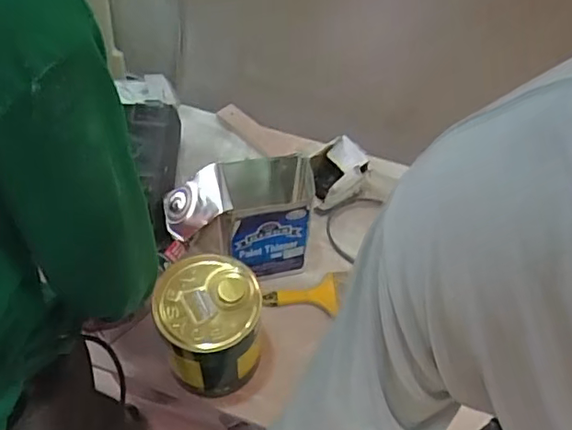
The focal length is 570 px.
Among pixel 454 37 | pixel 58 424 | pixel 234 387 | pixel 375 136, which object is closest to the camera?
pixel 58 424

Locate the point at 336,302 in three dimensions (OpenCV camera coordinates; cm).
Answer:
(9.4, 16.5, 107.2)

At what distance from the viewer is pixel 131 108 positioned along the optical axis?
3.872 ft

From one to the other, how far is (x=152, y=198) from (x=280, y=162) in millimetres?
268

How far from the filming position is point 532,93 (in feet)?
0.857

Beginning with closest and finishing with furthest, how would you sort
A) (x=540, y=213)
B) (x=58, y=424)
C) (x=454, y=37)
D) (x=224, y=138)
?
(x=540, y=213) → (x=58, y=424) → (x=224, y=138) → (x=454, y=37)

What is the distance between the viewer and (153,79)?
150.1cm

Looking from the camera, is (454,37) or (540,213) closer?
(540,213)

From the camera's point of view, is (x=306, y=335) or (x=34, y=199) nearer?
(x=34, y=199)

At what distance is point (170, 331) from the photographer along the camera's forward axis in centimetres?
83.8

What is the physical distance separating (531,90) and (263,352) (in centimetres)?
81.6

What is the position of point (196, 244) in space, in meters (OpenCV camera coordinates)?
(-0.181, 0.059, 1.147)

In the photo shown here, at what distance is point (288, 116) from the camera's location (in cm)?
173.7

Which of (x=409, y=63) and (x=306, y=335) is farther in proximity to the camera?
(x=409, y=63)

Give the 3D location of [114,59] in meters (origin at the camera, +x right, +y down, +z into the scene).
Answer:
(-0.479, -0.434, 1.589)

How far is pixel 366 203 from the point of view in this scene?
4.010 feet

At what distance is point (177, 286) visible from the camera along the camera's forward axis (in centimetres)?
87.9

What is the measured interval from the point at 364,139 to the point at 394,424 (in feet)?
4.452

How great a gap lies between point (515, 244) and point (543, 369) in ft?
0.273

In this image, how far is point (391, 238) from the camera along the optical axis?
306 millimetres

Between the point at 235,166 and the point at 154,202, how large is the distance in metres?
0.216

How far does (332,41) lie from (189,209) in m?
0.724

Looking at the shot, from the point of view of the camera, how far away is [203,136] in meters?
1.310
